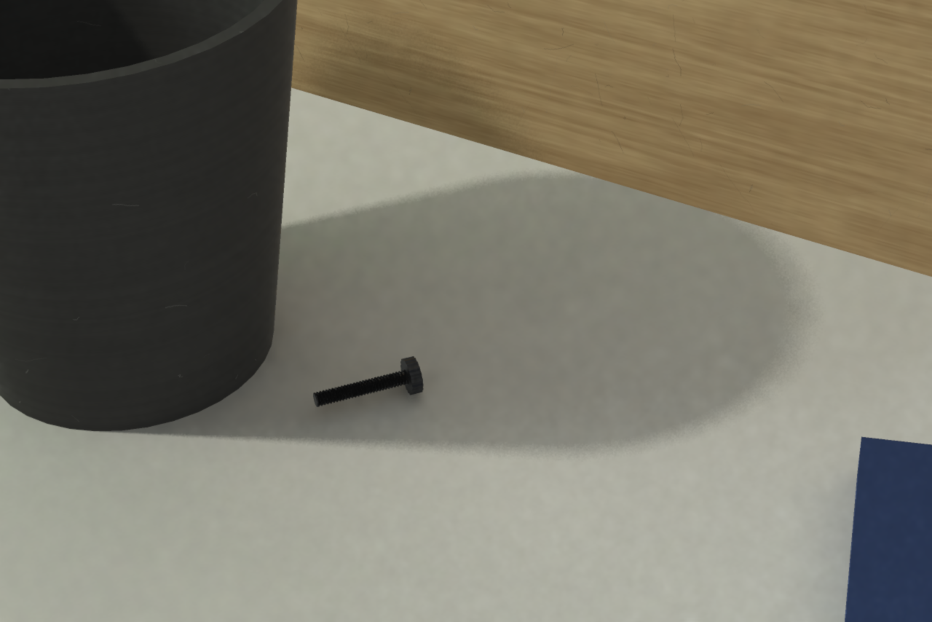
**Question:** How much distance separates the camera from the bolt at (376, 384) (mm)?
**Answer:** 357 millimetres

**Question:** Estimate depth: the spot at (321, 17). [mm]
**Answer:** 793 millimetres

**Question:** how far the bolt at (376, 384) from the spot at (295, 563)
[mm]
**Answer:** 46 millimetres

**Question:** Depth to the spot at (377, 496), please. [mm]
**Answer:** 338 millimetres

**Question:** Is the spot at (295, 563) out past 600 millimetres from the camera? (Y/N)
**Answer:** N

